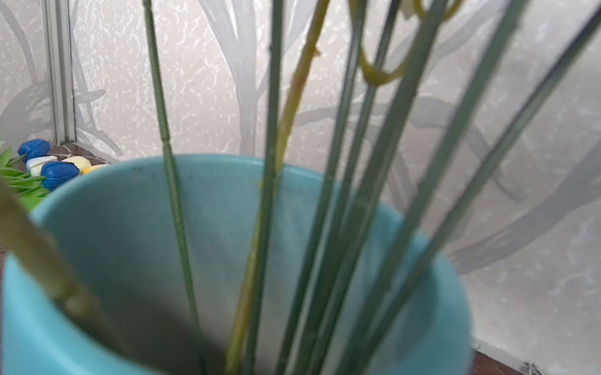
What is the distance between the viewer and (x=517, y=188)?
1.283 feet

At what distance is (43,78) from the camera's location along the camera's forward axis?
2.015ft

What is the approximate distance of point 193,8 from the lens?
48.4 centimetres

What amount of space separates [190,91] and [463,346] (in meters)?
0.514

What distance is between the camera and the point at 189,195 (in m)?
0.093

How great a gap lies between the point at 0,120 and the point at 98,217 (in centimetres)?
68.1

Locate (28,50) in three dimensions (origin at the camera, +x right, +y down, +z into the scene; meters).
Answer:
(-0.454, -0.215, 0.578)

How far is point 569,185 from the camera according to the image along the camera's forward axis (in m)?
0.375

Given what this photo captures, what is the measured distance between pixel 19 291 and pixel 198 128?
51.1 cm

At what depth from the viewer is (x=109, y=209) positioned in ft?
0.260

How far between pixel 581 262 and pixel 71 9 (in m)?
0.707

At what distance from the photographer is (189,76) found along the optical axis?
0.519m

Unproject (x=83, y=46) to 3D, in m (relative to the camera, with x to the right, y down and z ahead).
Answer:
(-0.363, -0.223, 0.601)

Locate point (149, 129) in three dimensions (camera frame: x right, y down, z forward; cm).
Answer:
(-23.4, -8.3, 58.2)

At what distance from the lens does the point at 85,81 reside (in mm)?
620

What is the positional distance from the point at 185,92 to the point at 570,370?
1.555 feet

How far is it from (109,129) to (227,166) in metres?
0.625

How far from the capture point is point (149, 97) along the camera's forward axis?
22.18 inches
